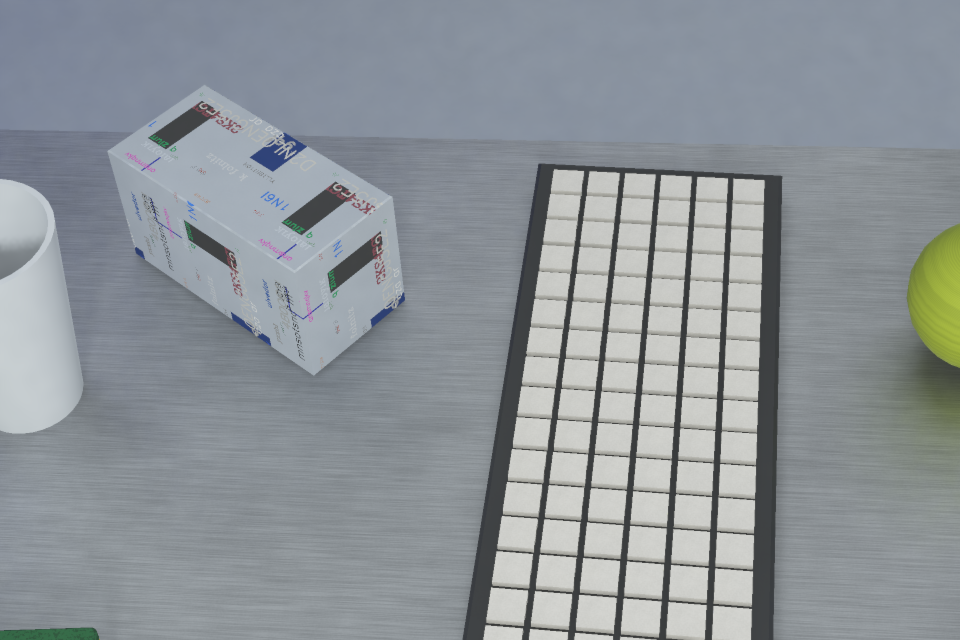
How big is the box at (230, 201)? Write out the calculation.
Physical size ≈ 15.7 cm
Edge pixels: (132, 134), (390, 311)
Apparent size = √((390 − 132)² + (311 − 134)²) = 313 px
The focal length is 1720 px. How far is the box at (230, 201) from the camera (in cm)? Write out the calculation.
Distance from the camera = focal length × physical size ÷ apparent size = 1720 × 15.7 ÷ 313 = 86.3 cm
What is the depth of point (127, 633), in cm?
75.5
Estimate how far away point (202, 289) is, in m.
0.882
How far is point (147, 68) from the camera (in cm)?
232.4
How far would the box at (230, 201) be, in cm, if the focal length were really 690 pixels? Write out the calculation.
Distance from the camera = focal length × physical size ÷ apparent size = 690 × 15.7 ÷ 313 = 34.6 cm
